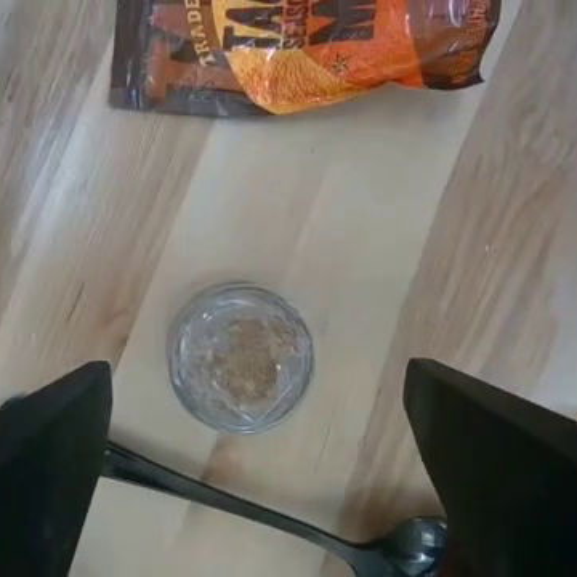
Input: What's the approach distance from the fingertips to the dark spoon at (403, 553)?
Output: 5.4 centimeters
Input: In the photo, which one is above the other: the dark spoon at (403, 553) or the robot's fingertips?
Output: The robot's fingertips
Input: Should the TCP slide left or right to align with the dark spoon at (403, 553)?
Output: Right
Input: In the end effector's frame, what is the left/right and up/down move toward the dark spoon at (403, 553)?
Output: 5.9 centimeters right, 10.4 centimeters down
